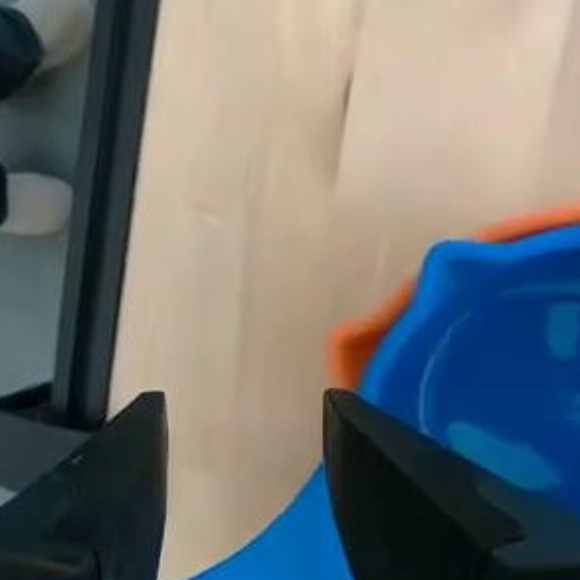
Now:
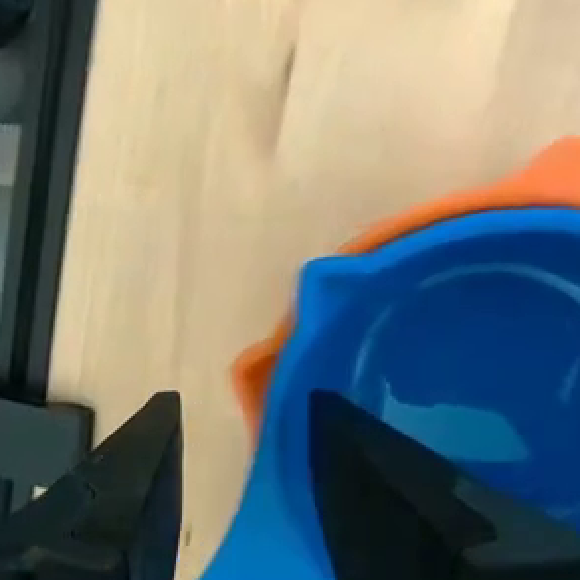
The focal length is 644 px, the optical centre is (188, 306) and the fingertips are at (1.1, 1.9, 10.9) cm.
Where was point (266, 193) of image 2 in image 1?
[327, 216]
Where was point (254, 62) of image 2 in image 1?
[313, 90]
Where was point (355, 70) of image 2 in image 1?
[413, 95]
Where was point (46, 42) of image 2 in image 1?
[108, 46]
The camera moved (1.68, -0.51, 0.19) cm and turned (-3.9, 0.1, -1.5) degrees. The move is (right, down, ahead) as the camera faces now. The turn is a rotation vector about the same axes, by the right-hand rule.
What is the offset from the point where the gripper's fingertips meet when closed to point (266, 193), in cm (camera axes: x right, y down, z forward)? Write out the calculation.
Match in image 1: (327, 216)
Lens distortion: small
Without the rotation = (327, 216) rotated by (3.9, -0.1, 1.5) degrees = (330, 175)
Shift in x = 330 - 266 = 64 px
Pixels from centre = 330 - 188 = 142 px
Depth = (focal length · move right - pixels from centre · move ahead) / shift = (644 · 1.68 - 142 · 0.19) / 64 = (1081.92 - 26.98) / 64 = 1054.94 / 64 = 16.5 cm
Right of the camera = (x - centre x) · depth / focal length = (266 - 188) · 16.5 / 644 = 2.0 cm
Down from the camera = (y - centre y) · depth / focal length = (193 - 306) · 16.5 / 644 = -2.9 cm
Offset = (right, down, depth) - fingertips = (2.0, -2.9, 16.5) - (1.1, 1.9, 10.9) = (0.9, -4.8, 5.6) cm
Between the fingers? no
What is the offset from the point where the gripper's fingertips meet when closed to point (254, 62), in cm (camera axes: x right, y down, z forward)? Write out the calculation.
Match in image 1: (313, 90)
Lens distortion: small
Without the rotation = (313, 90) rotated by (3.9, -0.1, 1.5) degrees = (321, 44)
Shift in x = 321 - 254 = 67 px
Pixels from centre = 321 - 188 = 133 px
Depth = (focal length · move right - pixels from centre · move ahead) / shift = (644 · 1.68 - 133 · 0.19) / 67 = (1081.92 - 25.27) / 67 = 1056.65 / 67 = 15.8 cm
Right of the camera = (x - centre x) · depth / focal length = (254 - 188) · 15.8 / 644 = 1.6 cm
Down from the camera = (y - centre y) · depth / focal length = (62 - 306) · 15.8 / 644 = -6.0 cm
Offset = (right, down, depth) - fingertips = (1.6, -6.0, 15.8) - (1.1, 1.9, 10.9) = (0.5, -7.9, 4.9) cm
Between the fingers? no
